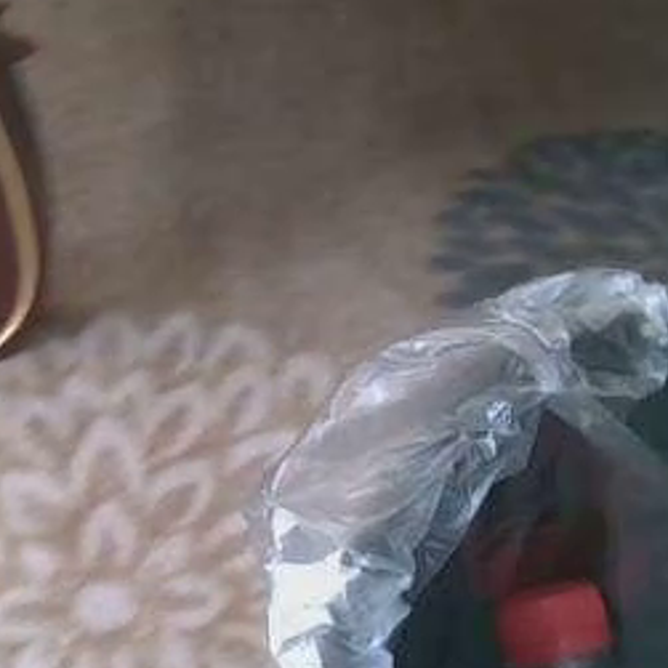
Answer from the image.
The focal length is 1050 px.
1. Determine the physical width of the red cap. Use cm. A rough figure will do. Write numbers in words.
Two centimetres.
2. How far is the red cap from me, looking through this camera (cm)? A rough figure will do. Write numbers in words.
Twenty-one centimetres.
